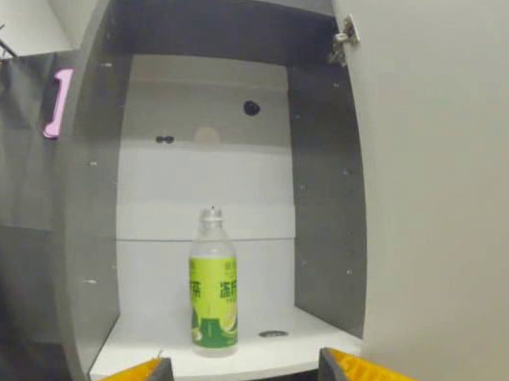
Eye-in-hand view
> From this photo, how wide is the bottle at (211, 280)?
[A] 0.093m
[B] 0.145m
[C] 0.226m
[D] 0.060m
[D]
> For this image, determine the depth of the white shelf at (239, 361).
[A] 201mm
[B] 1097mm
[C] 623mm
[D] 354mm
[D]
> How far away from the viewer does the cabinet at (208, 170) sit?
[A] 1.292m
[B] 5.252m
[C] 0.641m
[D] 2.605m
[C]
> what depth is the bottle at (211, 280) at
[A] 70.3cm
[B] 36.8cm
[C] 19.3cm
[B]
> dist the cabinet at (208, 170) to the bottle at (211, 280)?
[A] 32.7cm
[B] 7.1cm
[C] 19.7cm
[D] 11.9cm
[A]
